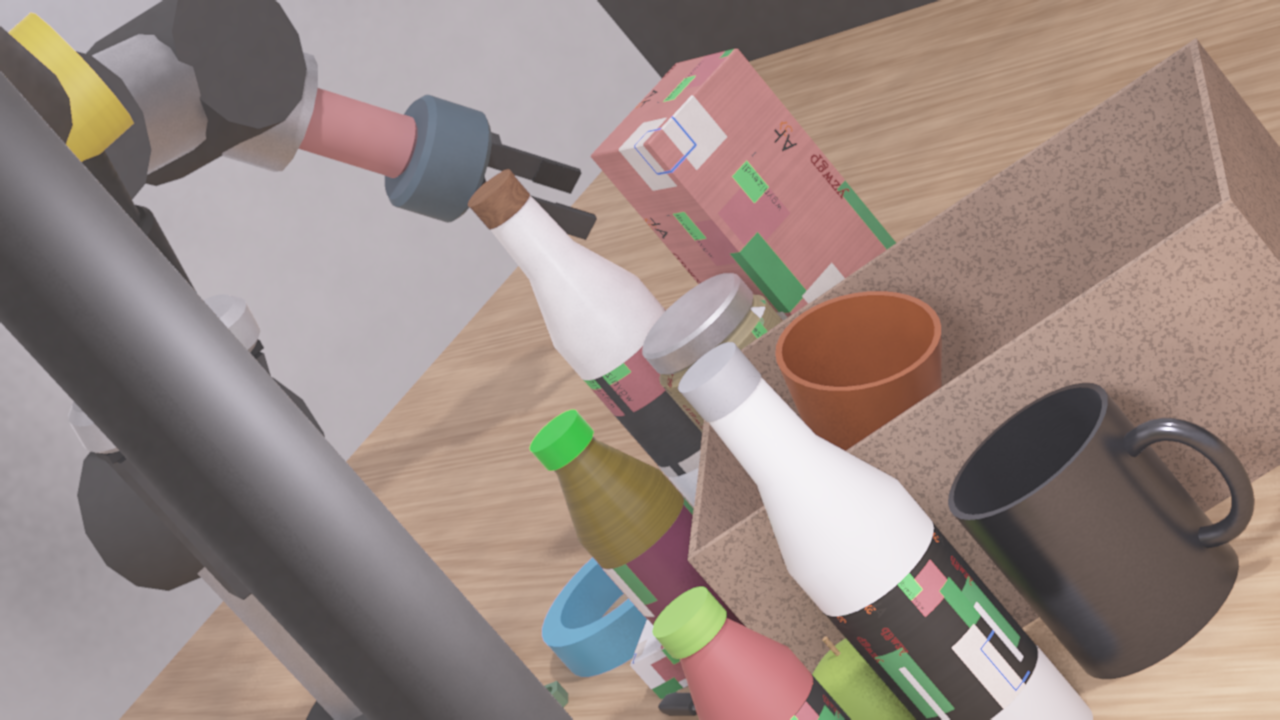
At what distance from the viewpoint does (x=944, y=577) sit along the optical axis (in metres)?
1.475

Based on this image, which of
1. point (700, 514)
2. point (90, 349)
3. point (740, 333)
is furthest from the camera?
point (740, 333)

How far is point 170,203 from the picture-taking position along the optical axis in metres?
4.121

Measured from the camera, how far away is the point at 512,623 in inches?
81.72

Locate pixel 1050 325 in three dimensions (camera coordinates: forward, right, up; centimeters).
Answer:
(156.2, 18.2, 1.5)

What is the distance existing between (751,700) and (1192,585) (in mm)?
196

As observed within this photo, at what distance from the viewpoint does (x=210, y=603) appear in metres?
4.136

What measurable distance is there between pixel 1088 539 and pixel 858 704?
13.5cm

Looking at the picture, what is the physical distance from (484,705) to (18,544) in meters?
2.877

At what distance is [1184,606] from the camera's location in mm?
1510

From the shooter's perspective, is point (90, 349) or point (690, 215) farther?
point (690, 215)

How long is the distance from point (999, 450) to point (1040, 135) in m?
0.587

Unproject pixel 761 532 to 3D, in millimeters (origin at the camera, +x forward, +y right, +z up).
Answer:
(1616, 56, -79)

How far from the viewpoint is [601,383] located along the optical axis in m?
1.936

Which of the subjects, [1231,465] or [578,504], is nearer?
[1231,465]

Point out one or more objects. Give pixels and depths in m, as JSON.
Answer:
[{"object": "mug", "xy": [1103, 526], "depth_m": 1.494}, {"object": "cup", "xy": [860, 362], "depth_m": 1.703}]

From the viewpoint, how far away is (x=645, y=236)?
8.186 ft

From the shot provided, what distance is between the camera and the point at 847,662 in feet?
5.145
